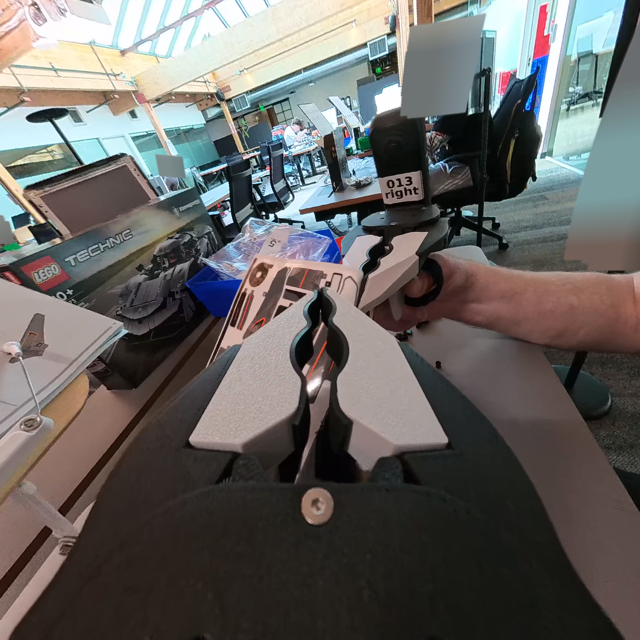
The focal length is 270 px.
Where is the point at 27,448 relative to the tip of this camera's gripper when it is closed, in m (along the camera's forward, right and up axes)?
(0.044, -0.214, -0.110)

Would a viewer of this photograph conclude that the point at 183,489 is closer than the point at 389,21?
Yes

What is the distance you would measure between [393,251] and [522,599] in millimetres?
192

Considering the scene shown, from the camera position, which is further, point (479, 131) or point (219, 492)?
point (479, 131)

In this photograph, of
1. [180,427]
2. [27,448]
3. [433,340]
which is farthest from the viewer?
[433,340]

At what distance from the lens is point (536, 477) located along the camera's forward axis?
0.793 feet

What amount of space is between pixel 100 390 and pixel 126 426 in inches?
6.33

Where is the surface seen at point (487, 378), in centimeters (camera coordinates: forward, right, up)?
(33.1, 20.7, -7.2)

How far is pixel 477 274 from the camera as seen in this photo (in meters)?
0.30

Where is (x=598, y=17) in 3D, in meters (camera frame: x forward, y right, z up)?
(2.321, 2.410, 2.612)

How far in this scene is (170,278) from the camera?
565 millimetres

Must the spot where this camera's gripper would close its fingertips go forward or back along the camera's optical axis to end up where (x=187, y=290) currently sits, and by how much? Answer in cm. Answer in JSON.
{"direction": "forward", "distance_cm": 44.9}

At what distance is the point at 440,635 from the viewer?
0.119ft

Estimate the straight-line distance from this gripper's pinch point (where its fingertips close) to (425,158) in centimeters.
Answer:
17.5

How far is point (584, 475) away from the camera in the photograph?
234mm

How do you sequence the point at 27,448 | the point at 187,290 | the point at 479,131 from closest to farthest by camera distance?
the point at 27,448 → the point at 187,290 → the point at 479,131

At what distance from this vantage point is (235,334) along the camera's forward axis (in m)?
0.20

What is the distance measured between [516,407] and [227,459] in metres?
0.34

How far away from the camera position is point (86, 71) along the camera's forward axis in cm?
490.0

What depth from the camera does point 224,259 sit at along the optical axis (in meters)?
0.61

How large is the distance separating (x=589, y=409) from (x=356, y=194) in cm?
143.6

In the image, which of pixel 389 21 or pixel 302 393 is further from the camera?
pixel 389 21

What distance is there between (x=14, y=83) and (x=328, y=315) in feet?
25.65

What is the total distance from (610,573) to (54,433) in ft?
1.42

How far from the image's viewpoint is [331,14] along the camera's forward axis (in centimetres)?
486.8

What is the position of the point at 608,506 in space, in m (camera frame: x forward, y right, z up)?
(0.215, 0.231, -0.149)

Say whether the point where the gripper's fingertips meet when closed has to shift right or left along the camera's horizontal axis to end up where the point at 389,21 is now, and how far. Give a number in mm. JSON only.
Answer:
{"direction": "right", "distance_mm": 1299}
